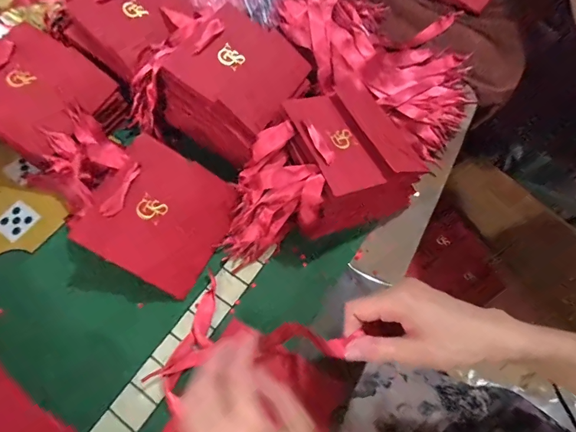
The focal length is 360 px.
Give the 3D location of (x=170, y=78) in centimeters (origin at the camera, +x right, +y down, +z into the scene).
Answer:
(-14.1, -16.5, 43.2)

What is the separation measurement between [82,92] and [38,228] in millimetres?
187

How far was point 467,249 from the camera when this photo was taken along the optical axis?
2.912 ft

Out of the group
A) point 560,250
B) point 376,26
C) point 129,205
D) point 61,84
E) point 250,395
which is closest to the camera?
point 250,395

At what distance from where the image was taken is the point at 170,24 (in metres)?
0.506

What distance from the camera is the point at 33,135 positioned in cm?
44.1

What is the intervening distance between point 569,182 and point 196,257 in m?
1.036

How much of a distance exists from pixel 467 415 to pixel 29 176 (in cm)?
66.4

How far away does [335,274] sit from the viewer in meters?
0.434

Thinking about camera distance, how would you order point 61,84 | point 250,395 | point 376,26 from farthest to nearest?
1. point 376,26
2. point 61,84
3. point 250,395

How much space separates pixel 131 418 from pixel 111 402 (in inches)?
1.09

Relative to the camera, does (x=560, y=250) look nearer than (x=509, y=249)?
Yes

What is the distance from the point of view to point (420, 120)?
49.8 centimetres

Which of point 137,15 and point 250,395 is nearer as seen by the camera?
point 250,395

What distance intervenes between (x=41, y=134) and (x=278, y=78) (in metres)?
0.305

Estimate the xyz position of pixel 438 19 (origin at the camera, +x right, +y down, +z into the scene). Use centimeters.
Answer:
(25.6, -33.3, 60.9)

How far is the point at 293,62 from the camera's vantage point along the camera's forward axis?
47.3 centimetres

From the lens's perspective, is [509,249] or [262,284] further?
[509,249]

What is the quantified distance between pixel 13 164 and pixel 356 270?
48.6 cm

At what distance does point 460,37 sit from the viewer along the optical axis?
614mm

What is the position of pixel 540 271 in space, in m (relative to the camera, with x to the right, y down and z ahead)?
(0.564, 0.125, 0.801)

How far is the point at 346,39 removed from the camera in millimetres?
503

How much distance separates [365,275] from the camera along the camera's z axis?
17.17 inches
